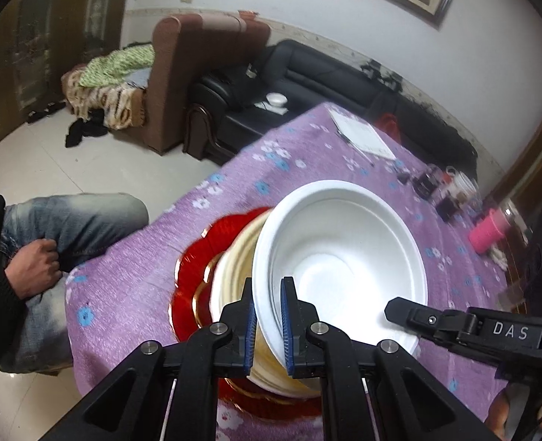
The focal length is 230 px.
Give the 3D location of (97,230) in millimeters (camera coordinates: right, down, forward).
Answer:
(-347, 19, 361)

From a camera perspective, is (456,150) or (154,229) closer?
(154,229)

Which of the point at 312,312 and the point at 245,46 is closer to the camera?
the point at 312,312

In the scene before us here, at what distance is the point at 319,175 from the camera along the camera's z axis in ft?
1.254

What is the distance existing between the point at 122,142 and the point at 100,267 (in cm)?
158.5

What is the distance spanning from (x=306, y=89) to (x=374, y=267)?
151.8 centimetres

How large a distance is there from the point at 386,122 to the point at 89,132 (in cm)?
200.4

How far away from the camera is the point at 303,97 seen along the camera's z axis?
1355mm

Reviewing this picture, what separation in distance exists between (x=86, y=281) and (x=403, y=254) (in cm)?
27.4

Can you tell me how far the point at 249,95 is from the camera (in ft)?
4.027

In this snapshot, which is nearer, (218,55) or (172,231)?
(172,231)

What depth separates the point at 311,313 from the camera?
0.086 m

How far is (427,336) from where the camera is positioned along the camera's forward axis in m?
0.096

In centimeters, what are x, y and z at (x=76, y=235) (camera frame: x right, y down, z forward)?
(-38.1, 2.8, 32.7)

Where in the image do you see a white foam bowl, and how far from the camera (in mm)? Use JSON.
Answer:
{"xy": [339, 256], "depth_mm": 154}

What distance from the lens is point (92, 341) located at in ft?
0.422

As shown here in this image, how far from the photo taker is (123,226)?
40.3 cm

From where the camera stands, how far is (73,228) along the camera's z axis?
0.322m
